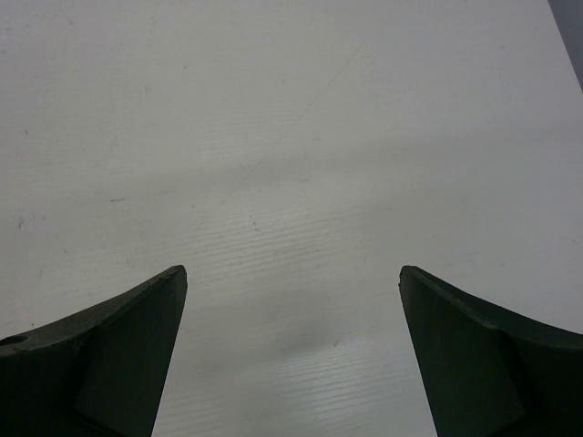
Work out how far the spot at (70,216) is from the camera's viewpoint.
238mm
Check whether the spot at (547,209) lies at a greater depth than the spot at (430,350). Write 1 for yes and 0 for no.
1
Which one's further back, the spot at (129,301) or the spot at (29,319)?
the spot at (29,319)
